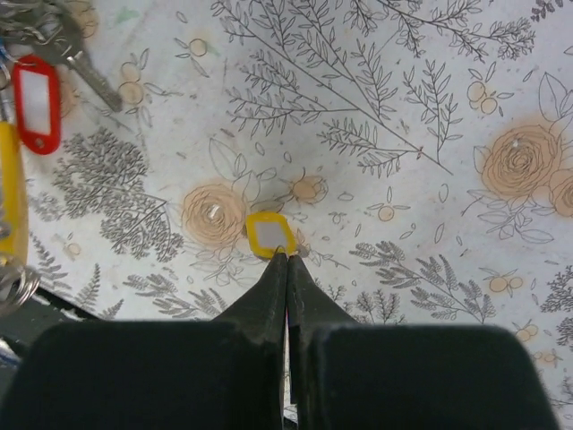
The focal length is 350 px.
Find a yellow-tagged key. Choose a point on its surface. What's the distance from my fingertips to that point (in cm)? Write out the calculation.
Where the fingertips would meet: pixel (288, 262), depth ~ 14.9 cm
Yellow-tagged key: pixel (270, 235), depth ~ 20.1 cm
Ahead = object depth - fingertip depth = 20.1 - 14.9 = 5.2 cm
Right of the fingertips ~ -1.0 cm
Down from the fingertips ~ -0.9 cm
Total distance = sqrt(ahead**2 + right**2 + down**2) = sqrt(5.2**2 + (-1.0)**2 + (-0.9)**2) = 5.4 cm
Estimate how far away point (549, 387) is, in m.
0.249
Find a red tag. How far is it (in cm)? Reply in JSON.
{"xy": [36, 102], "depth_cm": 17.8}
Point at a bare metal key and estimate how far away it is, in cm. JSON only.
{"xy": [85, 67], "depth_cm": 17.2}
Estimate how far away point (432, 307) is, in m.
0.224
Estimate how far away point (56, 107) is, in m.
0.179
